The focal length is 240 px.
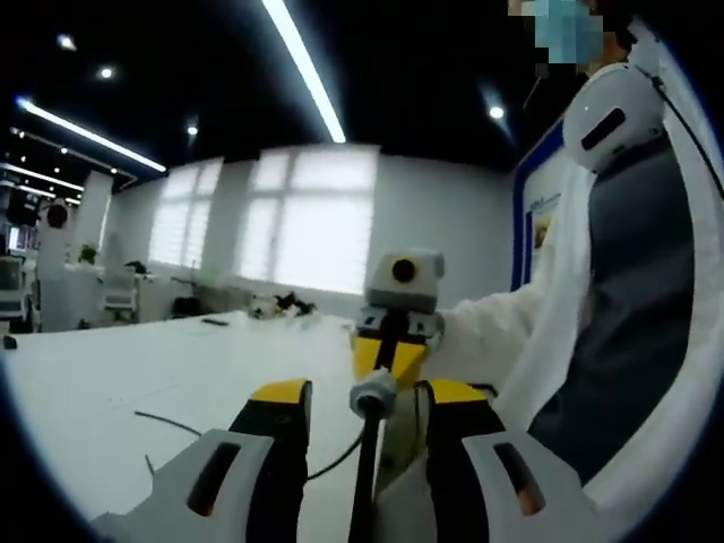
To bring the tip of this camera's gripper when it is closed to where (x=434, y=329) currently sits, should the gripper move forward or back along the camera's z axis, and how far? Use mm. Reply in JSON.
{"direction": "forward", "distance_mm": 96}

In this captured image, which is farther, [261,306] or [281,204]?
[281,204]

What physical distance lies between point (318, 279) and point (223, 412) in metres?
2.104

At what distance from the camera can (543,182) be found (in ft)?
5.196

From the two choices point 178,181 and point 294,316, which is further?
point 178,181

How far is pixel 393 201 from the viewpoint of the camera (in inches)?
96.43

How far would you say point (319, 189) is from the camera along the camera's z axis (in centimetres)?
256.5

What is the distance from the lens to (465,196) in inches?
92.10

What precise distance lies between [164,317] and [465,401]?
186.1cm

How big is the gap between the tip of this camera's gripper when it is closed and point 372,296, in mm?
144

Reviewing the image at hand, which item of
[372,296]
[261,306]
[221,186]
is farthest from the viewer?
[221,186]

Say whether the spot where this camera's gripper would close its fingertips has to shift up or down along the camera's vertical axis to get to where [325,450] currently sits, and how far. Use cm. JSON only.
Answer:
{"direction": "down", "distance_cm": 31.4}

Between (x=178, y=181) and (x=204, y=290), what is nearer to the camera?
(x=204, y=290)

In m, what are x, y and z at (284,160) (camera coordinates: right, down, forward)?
(-1.009, -1.419, 2.641)

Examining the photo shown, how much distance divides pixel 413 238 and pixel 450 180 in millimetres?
795

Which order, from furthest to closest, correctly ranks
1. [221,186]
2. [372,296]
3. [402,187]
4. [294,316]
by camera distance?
[221,186], [402,187], [294,316], [372,296]

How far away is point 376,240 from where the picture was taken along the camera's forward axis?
2455mm

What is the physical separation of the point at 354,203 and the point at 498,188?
1.645 metres

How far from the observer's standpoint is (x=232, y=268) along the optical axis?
2.642 metres

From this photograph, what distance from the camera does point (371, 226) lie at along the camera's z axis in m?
2.467

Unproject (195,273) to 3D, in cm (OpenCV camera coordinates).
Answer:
(-232.5, -0.2, 268.0)

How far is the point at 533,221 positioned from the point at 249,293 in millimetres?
3032

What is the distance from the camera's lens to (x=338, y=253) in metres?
2.502

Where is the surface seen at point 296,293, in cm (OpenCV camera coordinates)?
(-74.1, 22.0, 252.8)

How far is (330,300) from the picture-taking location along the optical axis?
2493 millimetres

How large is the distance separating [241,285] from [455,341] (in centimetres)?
279.9

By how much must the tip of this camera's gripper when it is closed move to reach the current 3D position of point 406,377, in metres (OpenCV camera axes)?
(0.026, 0.014, 0.040)
